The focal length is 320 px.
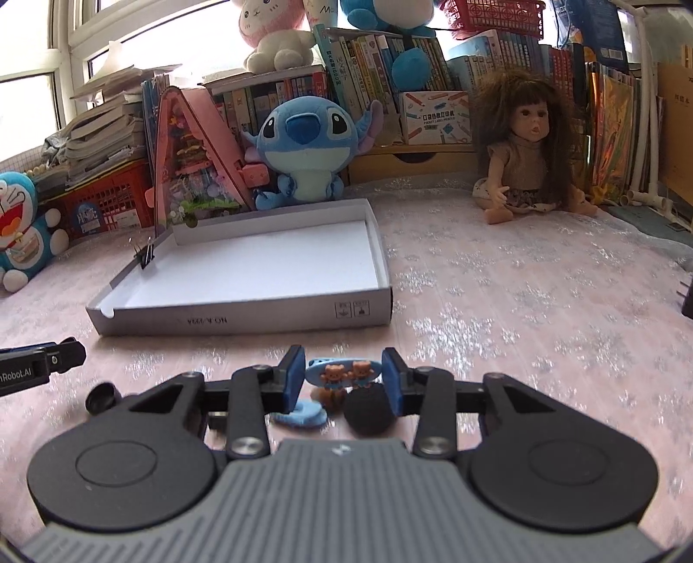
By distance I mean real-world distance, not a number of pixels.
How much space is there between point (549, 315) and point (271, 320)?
238 millimetres

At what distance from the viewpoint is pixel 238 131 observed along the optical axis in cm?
53.2

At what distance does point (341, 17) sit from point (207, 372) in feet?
2.119

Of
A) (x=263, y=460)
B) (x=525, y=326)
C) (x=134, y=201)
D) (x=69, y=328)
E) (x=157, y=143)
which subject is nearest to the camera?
(x=263, y=460)

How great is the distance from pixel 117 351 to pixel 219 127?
1.218ft

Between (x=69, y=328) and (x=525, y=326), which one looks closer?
(x=525, y=326)

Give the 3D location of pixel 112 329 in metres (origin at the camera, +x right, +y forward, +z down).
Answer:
(-0.231, 0.261, 0.055)

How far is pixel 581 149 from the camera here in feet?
1.595

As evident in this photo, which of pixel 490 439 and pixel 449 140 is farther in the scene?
pixel 449 140

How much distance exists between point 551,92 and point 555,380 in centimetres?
41.9

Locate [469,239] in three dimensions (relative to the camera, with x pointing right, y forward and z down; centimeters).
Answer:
(15.7, 37.4, -4.4)

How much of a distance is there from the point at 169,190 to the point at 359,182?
0.321 m

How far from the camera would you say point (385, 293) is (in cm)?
24.2

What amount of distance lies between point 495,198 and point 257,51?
53.7cm

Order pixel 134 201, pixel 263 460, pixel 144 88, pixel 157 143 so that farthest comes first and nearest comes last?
pixel 134 201
pixel 144 88
pixel 157 143
pixel 263 460

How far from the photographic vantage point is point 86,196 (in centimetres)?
51.6

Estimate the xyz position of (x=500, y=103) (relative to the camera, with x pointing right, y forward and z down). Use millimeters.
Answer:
(231, 381, -251)

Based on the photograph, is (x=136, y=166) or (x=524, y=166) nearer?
(x=524, y=166)

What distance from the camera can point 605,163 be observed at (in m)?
0.458

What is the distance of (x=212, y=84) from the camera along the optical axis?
0.482 meters

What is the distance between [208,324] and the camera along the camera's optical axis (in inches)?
10.00

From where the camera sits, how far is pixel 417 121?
503 millimetres

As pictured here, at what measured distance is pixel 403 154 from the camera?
525mm
